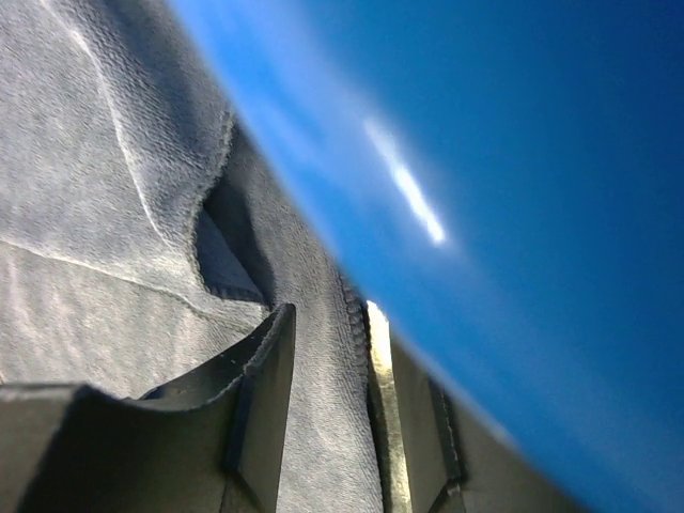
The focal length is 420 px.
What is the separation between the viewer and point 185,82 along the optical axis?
0.16 meters

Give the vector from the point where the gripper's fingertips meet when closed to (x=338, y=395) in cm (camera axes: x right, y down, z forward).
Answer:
(-0.2, 3.9, 3.1)

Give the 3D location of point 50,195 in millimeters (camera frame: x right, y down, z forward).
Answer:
(-150, -34, 210)

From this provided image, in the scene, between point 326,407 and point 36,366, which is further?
point 36,366

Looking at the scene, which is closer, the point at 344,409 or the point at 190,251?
the point at 190,251

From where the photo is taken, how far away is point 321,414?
0.19 meters

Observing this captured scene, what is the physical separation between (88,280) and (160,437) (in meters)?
0.21

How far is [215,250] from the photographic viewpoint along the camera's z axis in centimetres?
17.0

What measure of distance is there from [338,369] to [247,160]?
0.09 meters

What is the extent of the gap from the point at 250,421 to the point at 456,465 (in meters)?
0.04

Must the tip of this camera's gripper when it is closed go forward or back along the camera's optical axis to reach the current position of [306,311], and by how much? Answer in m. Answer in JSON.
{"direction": "forward", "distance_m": 0.024}

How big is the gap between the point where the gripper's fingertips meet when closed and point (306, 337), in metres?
0.03

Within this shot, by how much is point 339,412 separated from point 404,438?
0.06 metres

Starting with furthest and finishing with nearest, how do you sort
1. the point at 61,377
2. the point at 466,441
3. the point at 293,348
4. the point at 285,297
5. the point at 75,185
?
the point at 61,377 > the point at 75,185 > the point at 285,297 > the point at 293,348 > the point at 466,441

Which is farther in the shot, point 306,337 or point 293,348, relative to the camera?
point 306,337

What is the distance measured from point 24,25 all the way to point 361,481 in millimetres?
253

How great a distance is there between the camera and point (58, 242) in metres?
0.22

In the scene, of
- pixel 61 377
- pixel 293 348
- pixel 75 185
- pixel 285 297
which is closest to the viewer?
pixel 293 348

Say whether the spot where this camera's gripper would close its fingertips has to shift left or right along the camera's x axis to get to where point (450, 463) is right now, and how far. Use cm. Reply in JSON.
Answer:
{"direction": "right", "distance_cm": 1.9}

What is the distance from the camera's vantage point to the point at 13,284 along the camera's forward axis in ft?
0.81

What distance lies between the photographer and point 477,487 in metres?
0.06

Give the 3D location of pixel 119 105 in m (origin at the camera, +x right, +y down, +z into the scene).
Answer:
(-0.085, -0.058, 0.156)

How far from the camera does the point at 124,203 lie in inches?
7.59

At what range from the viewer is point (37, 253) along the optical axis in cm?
22.8

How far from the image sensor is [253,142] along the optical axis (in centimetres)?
15.9

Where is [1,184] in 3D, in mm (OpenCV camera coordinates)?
(-185, -41, 222)

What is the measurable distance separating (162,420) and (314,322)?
0.13 m
